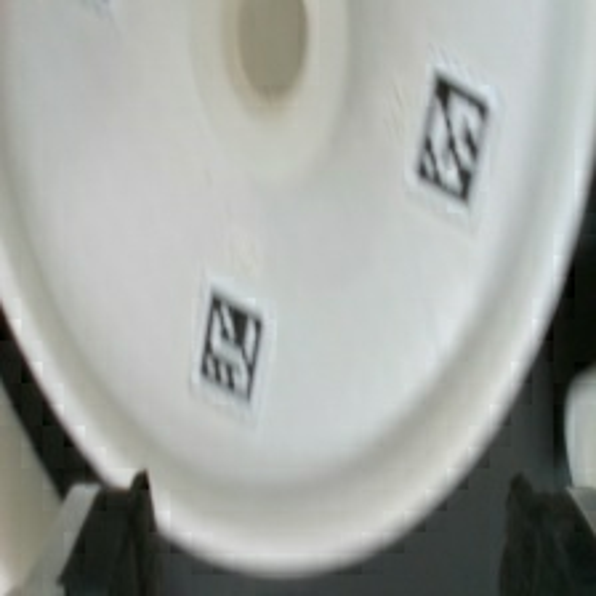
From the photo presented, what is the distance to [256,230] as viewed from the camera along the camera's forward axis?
149 mm

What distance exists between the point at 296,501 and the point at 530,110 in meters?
0.114

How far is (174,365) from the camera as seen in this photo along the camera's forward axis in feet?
0.515

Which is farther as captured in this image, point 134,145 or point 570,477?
point 570,477

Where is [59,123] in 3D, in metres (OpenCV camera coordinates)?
(-0.082, -0.032, 0.143)

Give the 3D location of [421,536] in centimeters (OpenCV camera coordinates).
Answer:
(5.0, 5.7, 17.5)

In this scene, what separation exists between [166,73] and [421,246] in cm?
9.4

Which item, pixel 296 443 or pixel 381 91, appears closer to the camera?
pixel 381 91

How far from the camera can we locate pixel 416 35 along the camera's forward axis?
0.139 metres

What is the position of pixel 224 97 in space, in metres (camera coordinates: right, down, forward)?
(-0.026, -0.037, 0.140)

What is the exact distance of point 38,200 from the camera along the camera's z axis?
0.147 m

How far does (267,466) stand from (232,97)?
0.080 m

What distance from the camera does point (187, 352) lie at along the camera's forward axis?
156mm

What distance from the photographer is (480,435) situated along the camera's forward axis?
0.163 m

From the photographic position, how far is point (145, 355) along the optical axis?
15.5cm

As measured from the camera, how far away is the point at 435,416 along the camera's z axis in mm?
162

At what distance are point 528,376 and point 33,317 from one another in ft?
0.597

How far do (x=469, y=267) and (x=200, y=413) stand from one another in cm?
10.4

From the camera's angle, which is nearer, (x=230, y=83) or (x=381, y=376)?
(x=230, y=83)

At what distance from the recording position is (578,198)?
0.147m

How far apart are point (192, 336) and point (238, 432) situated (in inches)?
1.07
